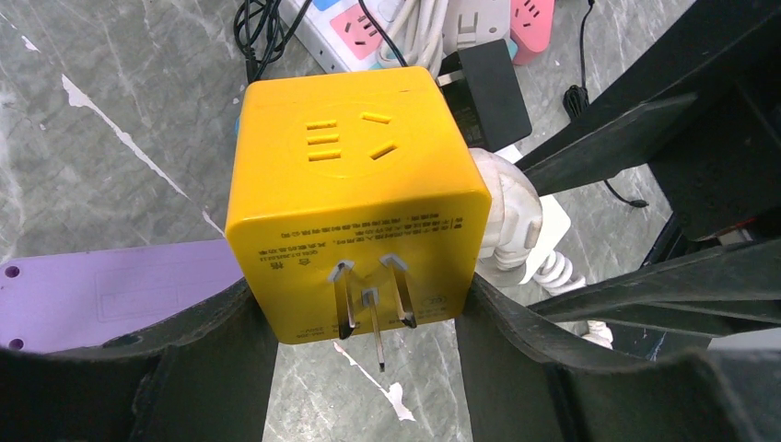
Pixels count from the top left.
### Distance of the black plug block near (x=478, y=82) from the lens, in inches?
10.6 inches

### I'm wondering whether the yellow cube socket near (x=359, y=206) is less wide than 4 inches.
yes

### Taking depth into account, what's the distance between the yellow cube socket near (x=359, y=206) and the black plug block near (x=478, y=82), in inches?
8.6 inches

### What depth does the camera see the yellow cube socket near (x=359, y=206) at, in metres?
0.084 metres

